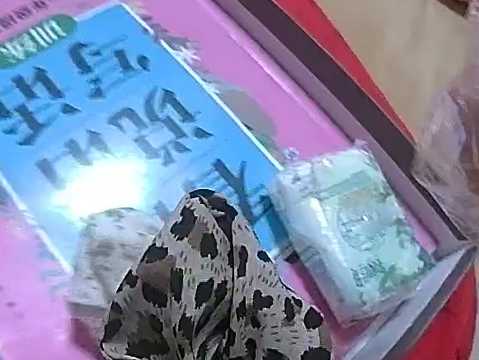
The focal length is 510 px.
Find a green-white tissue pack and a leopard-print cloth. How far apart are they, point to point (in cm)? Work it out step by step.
Green-white tissue pack: at (350, 223), depth ~ 22.7 cm
Leopard-print cloth: at (218, 326), depth ~ 9.9 cm
Difference in the image plane ~ 6.4 cm
Depth difference = 22.7 - 9.9 = 12.8 cm
Straight-line distance = sqrt(difference in the image plane**2 + depth difference**2) = sqrt(6.4**2 + 12.8**2) = 14.3 cm
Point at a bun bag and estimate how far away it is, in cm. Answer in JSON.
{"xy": [462, 141], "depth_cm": 9.2}
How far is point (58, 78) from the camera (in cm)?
24.0
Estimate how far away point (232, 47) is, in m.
0.274
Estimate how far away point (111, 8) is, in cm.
26.1
